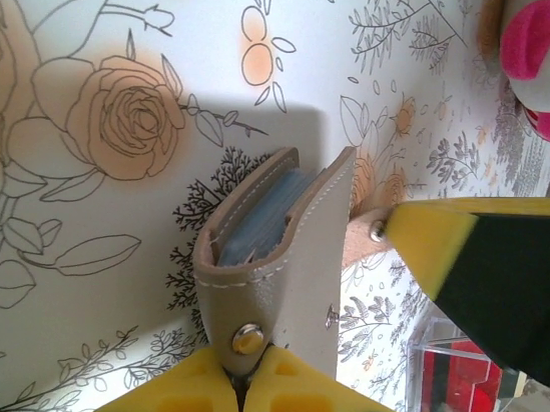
Would a 10 cm advance of the TCP along its approach vector fall short of the pink-and-white plush toy near (524, 54)?
(a) Yes
(b) No
a
depth of the grey card holder near (280, 298)
(a) 4.6 cm
(b) 7.6 cm
b
By how much, and which way, is the pink-and-white plush toy near (524, 54) off to the side of the gripper?
(a) 15.4 cm to the right
(b) 15.4 cm to the left
a
Which way is the grey card holder near (280, 298) from the fingertips, left or right, and how far?
0.7 cm to the right
Along the gripper frame's vertical axis, how far is the pink-and-white plush toy near (524, 54) from where the gripper points?
(a) 6.6 cm up
(b) 6.6 cm down
a
